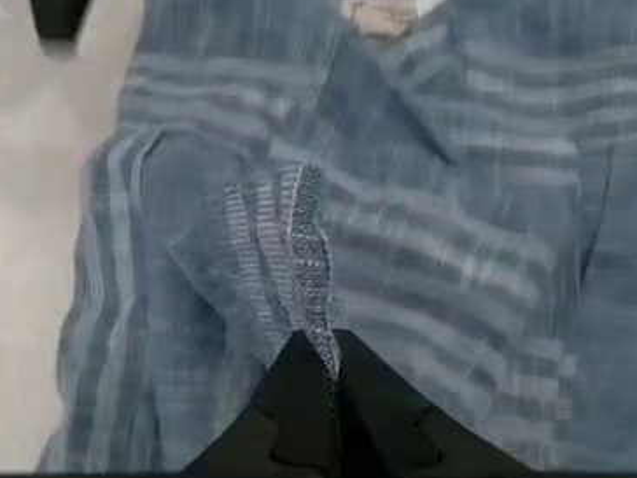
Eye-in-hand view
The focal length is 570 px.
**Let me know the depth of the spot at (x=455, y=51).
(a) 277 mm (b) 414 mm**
(a)

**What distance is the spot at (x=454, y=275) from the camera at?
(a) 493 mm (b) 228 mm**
(b)

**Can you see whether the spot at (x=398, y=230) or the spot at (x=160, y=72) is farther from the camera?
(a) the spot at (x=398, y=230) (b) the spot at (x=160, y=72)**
(b)

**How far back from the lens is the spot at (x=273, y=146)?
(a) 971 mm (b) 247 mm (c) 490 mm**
(b)

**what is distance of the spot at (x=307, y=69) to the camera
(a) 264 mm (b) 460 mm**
(a)

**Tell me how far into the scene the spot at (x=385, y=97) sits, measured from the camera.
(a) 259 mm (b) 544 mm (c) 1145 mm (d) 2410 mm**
(a)

